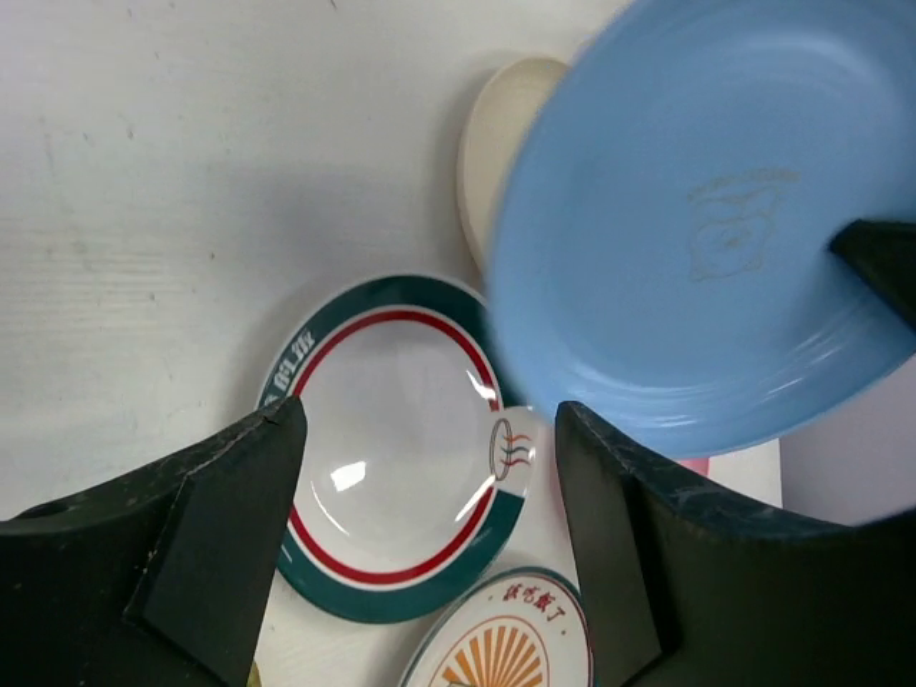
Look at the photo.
The teal-rimmed plate seen at x=421, y=450 sideways from the fingers: how far?
-> 1.1 centimetres left
The round light blue plate seen at x=669, y=292 sideways from the fingers: how far?
(1) 9.1 centimetres left
(2) 9.1 centimetres right
-> 2
would 6 centimetres of forward travel leave the gripper short of the teal-rimmed plate seen at x=421, y=450
(1) Yes
(2) No
-> 1
Tell me the along-axis distance from the gripper's tips to the round light blue plate seen at x=669, y=292.
(1) 37.8 centimetres
(2) 12.7 centimetres
(3) 21.9 centimetres
(4) 7.3 centimetres
-> 4
